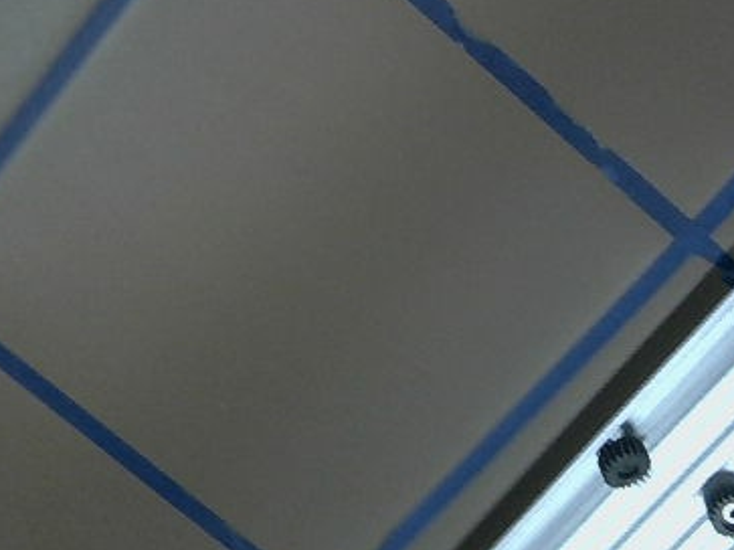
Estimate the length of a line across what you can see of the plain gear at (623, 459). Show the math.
Physical size ≈ 2.2 cm
Endpoints: (614, 438), (634, 484)
Size in the image = √((634 - 614)² + (484 - 438)²) = 50 px
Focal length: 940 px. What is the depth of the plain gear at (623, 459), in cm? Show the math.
Distance from the camera = focal length · physical size / size in the image = 940 · 2.2 / 50 = 41.4 cm
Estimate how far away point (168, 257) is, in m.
0.405
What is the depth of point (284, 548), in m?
0.433
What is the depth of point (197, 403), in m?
0.420
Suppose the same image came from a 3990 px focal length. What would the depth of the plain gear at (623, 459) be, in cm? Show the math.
Distance from the camera = focal length · physical size / size in the image = 3990 · 2.2 / 50 = 175.6 cm
